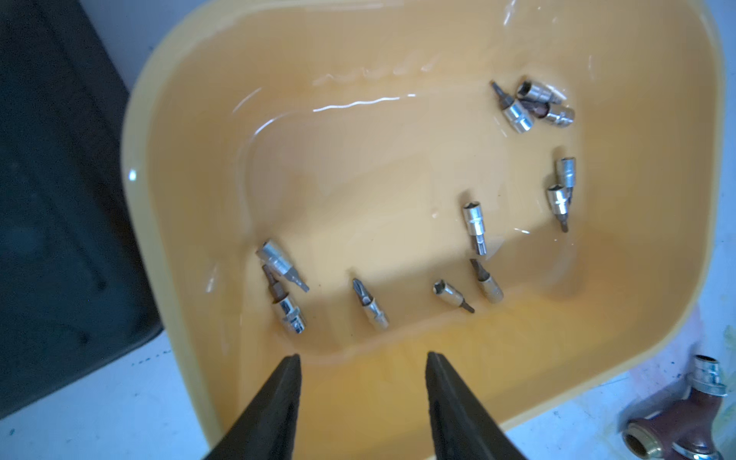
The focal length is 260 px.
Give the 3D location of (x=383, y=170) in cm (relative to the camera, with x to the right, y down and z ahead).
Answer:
(1.1, -2.8, 14.3)

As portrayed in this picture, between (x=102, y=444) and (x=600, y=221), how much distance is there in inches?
12.24

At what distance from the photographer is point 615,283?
0.161 meters

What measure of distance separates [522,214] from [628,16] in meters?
0.100

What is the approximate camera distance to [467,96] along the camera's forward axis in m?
0.149

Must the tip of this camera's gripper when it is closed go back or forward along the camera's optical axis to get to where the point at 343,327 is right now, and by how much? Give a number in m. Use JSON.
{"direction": "forward", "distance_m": 0.055}

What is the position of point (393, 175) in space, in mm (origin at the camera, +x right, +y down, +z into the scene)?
(17, -26, 145)

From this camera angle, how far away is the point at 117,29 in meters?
0.108

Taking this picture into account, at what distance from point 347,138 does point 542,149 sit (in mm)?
131

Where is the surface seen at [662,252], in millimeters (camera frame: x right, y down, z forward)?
(168, 15, 144)

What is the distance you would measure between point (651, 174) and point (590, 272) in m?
0.065

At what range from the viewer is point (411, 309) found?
0.526 ft

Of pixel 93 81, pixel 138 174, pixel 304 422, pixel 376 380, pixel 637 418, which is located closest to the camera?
pixel 138 174

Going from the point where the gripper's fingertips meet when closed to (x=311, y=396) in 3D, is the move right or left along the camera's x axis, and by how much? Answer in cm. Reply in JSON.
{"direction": "left", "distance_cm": 2.7}

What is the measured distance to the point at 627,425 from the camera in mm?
245

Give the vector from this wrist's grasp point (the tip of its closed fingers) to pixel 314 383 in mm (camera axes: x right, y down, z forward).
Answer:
(-27, 31, 46)

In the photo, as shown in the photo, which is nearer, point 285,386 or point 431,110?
point 285,386

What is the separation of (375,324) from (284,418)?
82 mm

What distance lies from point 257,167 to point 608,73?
0.194m

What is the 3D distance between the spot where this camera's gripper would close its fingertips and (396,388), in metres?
0.055

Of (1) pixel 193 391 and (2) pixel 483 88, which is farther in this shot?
(2) pixel 483 88

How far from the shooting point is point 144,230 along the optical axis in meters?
0.065

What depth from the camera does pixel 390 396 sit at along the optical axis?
0.440 feet

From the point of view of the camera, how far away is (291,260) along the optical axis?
0.137 metres

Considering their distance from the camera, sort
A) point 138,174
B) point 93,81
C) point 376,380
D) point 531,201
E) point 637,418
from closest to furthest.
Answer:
point 138,174, point 93,81, point 376,380, point 531,201, point 637,418

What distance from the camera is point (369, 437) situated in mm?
118

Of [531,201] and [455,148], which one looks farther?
[531,201]
